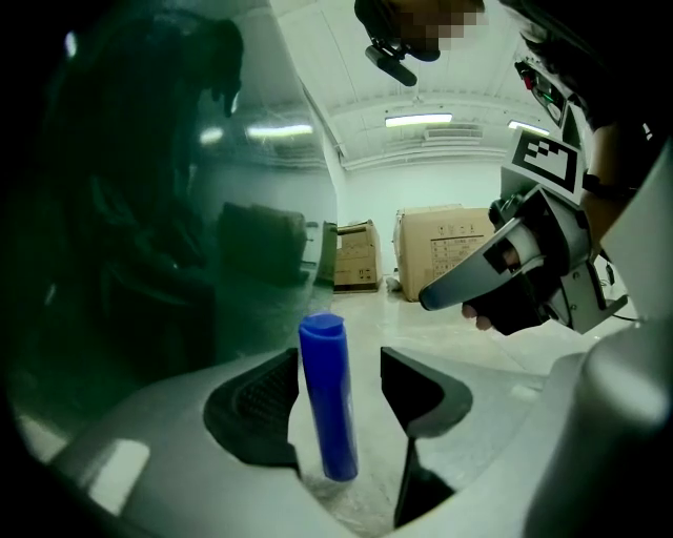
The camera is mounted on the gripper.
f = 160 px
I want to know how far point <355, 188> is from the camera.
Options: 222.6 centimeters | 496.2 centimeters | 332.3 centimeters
332.3 centimeters

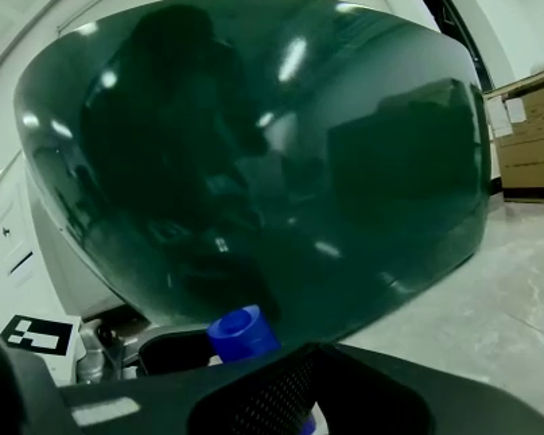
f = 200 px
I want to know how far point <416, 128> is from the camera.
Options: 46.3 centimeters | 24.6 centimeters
24.6 centimeters

